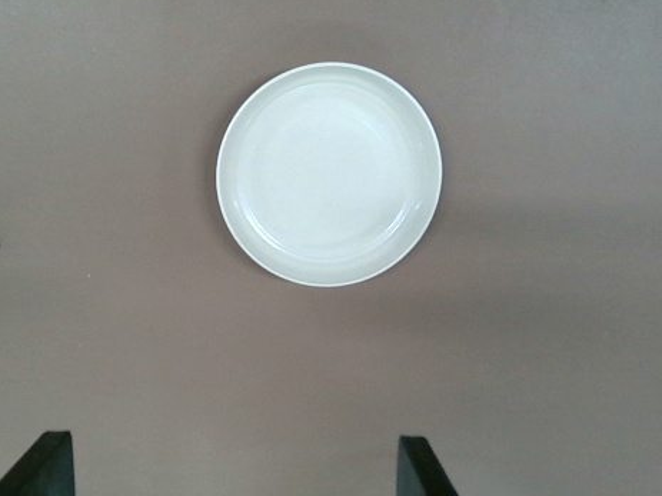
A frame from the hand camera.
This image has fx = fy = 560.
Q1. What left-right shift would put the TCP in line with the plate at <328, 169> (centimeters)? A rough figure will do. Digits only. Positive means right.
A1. 6

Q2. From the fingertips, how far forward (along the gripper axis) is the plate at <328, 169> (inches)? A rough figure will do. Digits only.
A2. 14

